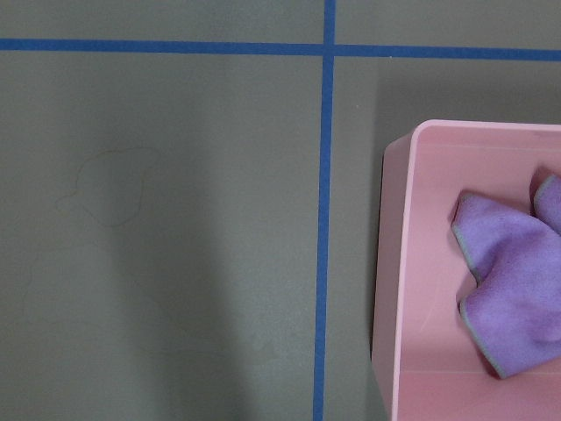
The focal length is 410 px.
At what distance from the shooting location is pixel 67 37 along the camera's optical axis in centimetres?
35.8

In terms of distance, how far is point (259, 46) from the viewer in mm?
362

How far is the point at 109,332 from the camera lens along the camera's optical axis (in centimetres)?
39.1

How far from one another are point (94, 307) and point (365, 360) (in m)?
0.268

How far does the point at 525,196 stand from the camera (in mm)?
380

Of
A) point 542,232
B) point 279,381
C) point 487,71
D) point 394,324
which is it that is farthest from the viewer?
point 279,381

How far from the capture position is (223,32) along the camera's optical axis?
36.0 centimetres

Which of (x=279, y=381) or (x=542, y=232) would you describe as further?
(x=279, y=381)

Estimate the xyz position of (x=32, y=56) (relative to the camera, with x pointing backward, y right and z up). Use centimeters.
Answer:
(-36.0, -22.2, 13.6)

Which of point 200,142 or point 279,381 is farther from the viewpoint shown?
point 279,381

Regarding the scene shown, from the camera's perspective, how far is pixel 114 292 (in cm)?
38.6

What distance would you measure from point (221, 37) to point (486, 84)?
0.802 ft

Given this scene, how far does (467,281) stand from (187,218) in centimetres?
27.3

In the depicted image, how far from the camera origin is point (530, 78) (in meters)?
0.370

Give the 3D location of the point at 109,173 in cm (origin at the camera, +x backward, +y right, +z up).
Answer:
(-37.3, -15.9, 3.3)

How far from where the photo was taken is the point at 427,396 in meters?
0.368

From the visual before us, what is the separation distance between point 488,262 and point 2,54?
477 mm

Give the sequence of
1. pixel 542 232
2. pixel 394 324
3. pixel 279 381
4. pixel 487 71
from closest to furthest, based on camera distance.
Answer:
pixel 394 324 → pixel 542 232 → pixel 487 71 → pixel 279 381

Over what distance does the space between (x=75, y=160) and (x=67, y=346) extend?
0.180 m

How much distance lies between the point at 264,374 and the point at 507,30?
0.394m

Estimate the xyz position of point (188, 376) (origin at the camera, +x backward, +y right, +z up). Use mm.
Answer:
(-397, -91, -164)

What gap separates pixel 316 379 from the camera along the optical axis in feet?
1.310
